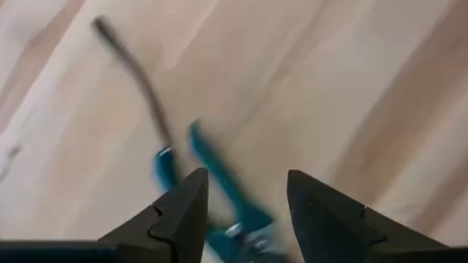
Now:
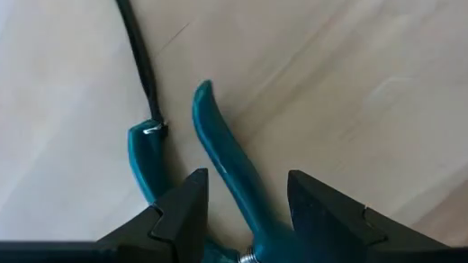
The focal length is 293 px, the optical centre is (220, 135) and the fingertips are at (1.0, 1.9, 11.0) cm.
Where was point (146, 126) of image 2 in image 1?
[162, 150]
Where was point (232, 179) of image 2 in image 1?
[220, 179]
